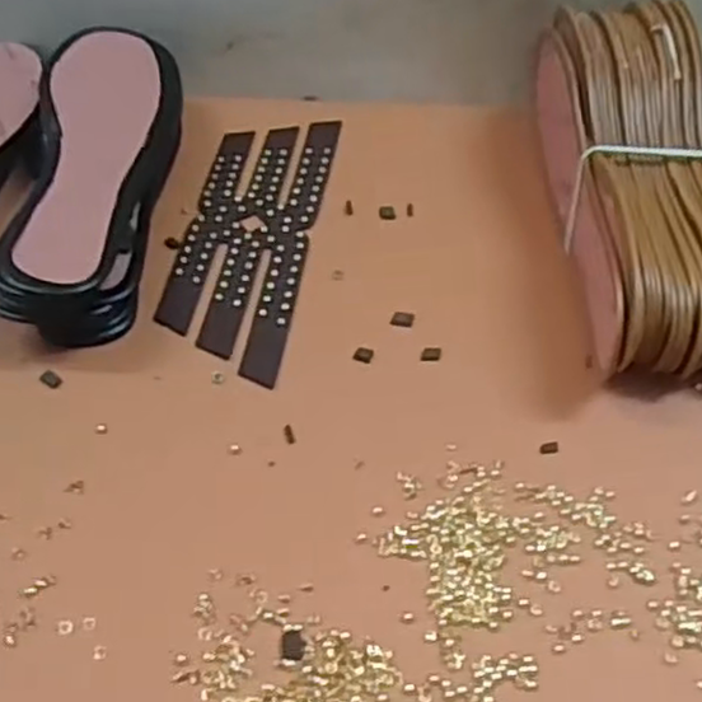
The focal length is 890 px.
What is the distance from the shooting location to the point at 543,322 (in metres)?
0.474

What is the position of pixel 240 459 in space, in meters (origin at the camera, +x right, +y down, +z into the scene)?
(-0.050, 0.049, 0.403)

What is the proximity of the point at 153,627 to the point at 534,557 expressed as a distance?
0.161m

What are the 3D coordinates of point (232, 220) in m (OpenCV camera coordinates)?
(-0.067, -0.073, 0.504)

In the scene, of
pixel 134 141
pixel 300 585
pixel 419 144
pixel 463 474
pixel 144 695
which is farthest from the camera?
pixel 419 144

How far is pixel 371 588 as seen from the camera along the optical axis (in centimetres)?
36.4

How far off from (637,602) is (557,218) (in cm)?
24.1

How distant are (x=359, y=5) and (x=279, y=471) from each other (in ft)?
1.041

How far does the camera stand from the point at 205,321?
17.91 inches

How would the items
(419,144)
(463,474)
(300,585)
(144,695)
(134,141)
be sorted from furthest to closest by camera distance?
(419,144)
(134,141)
(463,474)
(300,585)
(144,695)

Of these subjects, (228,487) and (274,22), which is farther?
(274,22)

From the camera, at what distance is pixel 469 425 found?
42.6cm

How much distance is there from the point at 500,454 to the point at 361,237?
160 millimetres

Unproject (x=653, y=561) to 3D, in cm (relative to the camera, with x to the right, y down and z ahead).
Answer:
(12.9, 9.0, 38.0)

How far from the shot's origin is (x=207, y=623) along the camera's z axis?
34.7 centimetres

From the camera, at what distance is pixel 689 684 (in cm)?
34.6

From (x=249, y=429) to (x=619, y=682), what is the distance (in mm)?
191

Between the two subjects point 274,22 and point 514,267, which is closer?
point 514,267

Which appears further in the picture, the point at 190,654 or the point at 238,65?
the point at 238,65

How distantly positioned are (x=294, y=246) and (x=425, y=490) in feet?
0.552

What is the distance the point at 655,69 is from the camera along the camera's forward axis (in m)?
0.500

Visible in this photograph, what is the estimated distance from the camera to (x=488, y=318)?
0.476 metres

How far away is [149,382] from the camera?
427mm
